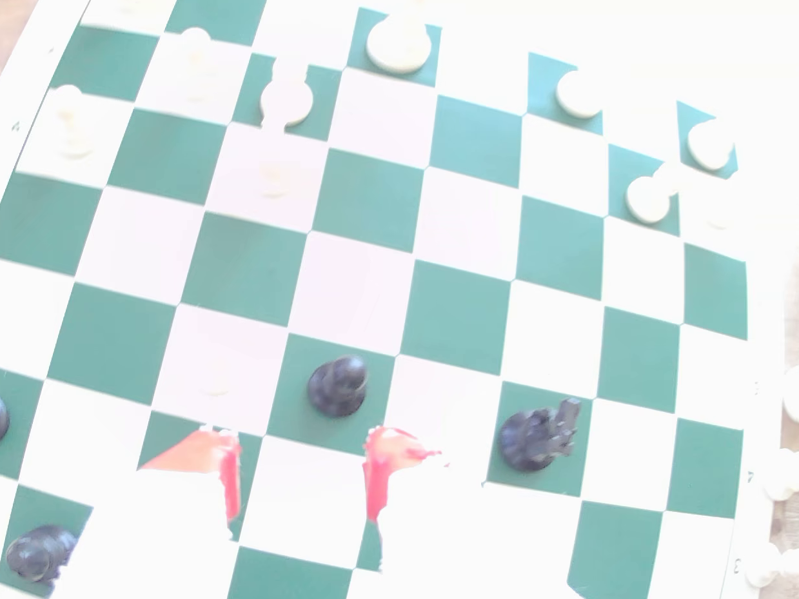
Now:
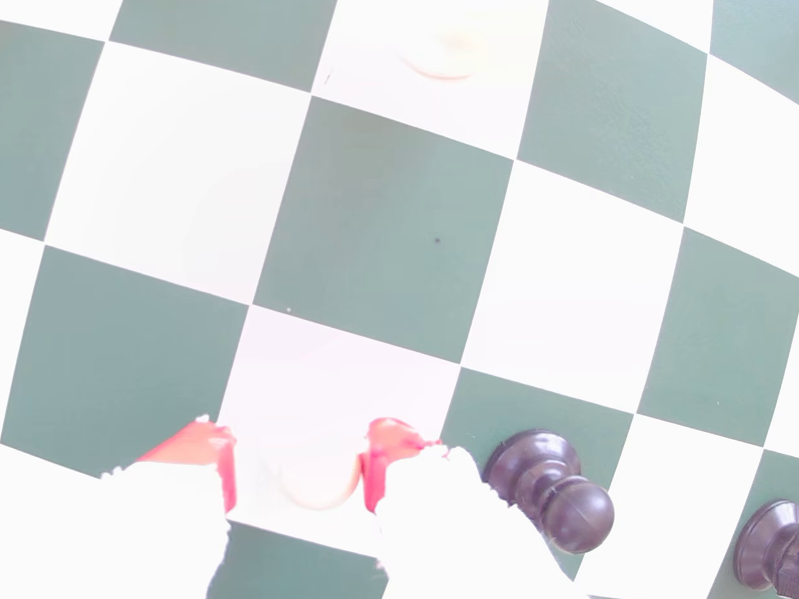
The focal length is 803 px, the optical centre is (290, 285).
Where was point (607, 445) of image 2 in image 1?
[382, 375]
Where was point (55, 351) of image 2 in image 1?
[79, 332]
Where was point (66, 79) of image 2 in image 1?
[86, 203]
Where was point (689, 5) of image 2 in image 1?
[414, 144]
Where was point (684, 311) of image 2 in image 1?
[420, 301]
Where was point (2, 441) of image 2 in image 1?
[48, 377]
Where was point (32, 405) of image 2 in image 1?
[65, 360]
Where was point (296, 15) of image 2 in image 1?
[198, 171]
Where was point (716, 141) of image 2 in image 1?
[433, 212]
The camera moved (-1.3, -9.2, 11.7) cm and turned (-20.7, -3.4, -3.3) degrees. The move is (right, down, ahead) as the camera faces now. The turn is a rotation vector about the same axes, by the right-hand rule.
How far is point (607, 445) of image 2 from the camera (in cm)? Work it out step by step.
Same point in image 1: (382, 375)
Lens distortion: too large to triangulate
Depth by eye ≈ 13.4 cm
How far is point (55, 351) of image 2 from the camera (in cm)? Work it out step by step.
Same point in image 1: (79, 332)
Lens distortion: too large to triangulate
Depth by eye ≈ 13.1 cm
